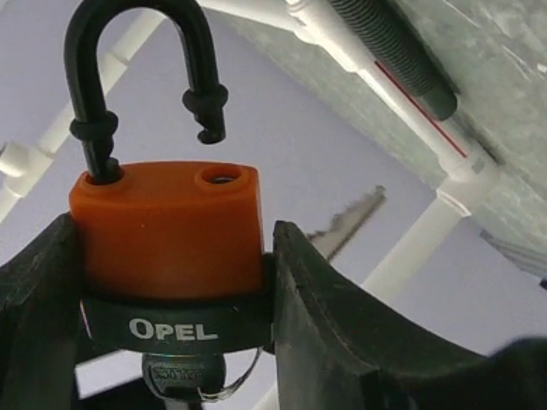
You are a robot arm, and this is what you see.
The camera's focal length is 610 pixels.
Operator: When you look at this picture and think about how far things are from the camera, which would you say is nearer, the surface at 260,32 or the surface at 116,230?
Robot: The surface at 116,230.
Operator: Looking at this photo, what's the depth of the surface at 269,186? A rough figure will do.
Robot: Approximately 84 cm.
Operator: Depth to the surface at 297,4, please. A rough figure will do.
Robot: Approximately 39 cm.
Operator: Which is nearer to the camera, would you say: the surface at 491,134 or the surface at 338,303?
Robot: The surface at 338,303.
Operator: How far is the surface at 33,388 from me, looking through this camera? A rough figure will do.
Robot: Approximately 9 cm.
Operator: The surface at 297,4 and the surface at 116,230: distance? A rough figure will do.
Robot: Approximately 29 cm.
